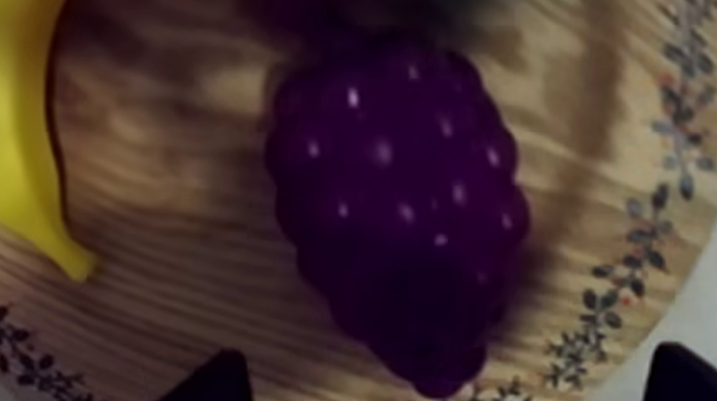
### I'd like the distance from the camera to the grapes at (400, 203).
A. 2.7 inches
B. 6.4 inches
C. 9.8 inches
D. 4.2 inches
B. 6.4 inches

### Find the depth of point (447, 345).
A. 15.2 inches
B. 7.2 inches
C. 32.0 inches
B. 7.2 inches

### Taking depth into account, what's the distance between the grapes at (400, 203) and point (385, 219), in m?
0.006 meters.

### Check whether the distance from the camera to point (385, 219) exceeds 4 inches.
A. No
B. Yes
B. Yes

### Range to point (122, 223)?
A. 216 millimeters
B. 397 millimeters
A. 216 millimeters

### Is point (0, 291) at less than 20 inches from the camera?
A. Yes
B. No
A. Yes

